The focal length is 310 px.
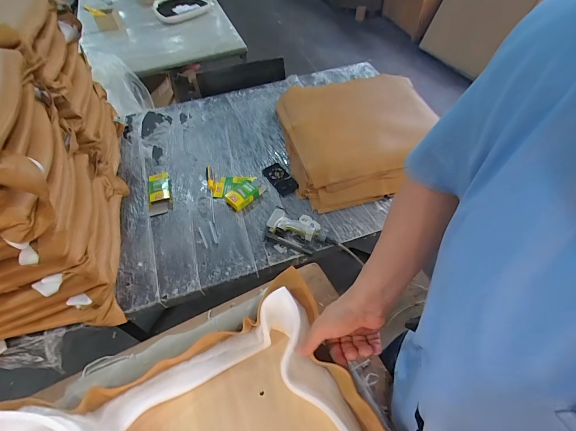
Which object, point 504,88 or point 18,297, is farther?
point 18,297

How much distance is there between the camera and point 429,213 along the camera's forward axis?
0.392 metres

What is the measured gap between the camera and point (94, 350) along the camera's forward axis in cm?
159.8

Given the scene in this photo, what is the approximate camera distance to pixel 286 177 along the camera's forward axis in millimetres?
1237

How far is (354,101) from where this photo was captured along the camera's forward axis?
1.270 meters

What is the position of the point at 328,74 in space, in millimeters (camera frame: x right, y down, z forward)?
(214, -740, 1640)

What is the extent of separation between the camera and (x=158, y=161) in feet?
4.345

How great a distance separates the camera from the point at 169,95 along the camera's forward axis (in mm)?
2265

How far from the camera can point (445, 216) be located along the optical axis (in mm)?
391

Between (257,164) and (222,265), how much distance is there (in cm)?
46.8

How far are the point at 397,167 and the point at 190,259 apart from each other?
31.42 inches

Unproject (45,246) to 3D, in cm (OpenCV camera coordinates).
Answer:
(-54.2, 6.9, 70.0)

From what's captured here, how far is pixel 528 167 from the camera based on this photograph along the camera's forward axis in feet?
0.628

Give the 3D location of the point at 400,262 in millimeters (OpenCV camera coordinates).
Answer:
(150, 63, 419)

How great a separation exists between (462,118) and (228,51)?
6.795 feet

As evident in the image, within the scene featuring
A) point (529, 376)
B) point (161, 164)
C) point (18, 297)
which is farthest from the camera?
point (161, 164)

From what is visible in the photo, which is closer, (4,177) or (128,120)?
(4,177)

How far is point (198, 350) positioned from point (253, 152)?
0.954 metres

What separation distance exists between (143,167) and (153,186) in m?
0.158

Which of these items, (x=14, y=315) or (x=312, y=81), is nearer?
(x=14, y=315)

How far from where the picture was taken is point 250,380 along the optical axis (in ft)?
1.729

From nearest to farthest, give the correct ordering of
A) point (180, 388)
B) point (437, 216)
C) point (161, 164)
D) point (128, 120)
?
point (437, 216) < point (180, 388) < point (161, 164) < point (128, 120)

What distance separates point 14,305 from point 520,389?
1.054 meters
